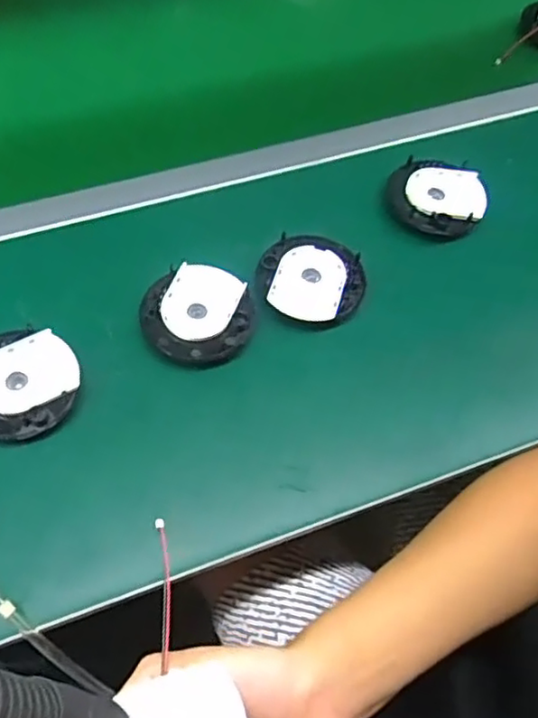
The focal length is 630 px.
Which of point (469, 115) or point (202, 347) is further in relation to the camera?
point (469, 115)

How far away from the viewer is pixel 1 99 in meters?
0.72

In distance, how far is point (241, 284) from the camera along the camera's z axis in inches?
21.52

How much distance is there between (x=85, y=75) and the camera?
0.92 m

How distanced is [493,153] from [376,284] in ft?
0.75

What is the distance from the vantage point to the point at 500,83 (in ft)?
2.67

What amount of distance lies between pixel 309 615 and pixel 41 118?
622mm

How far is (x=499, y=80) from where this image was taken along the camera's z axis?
812mm

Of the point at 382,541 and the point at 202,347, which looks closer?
the point at 202,347

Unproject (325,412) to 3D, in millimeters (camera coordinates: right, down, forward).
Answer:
(49, 48, 560)

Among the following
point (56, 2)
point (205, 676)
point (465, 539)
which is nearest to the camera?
point (205, 676)

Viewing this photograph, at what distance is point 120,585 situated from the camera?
0.48 metres

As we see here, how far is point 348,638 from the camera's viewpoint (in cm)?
34.5

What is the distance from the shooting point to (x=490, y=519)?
1.333 ft

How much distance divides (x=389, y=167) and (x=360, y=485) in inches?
13.62

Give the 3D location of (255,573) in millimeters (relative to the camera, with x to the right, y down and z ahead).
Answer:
(-13, 199, 573)

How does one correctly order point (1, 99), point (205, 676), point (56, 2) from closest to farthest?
point (205, 676)
point (1, 99)
point (56, 2)

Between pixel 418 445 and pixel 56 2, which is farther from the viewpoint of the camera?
pixel 56 2

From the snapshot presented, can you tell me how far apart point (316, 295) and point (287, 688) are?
0.33 m

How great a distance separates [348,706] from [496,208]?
48.6cm

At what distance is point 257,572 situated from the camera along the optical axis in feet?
1.88

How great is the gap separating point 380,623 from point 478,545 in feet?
0.29

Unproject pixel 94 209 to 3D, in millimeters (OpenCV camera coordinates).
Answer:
(-169, -142, 603)
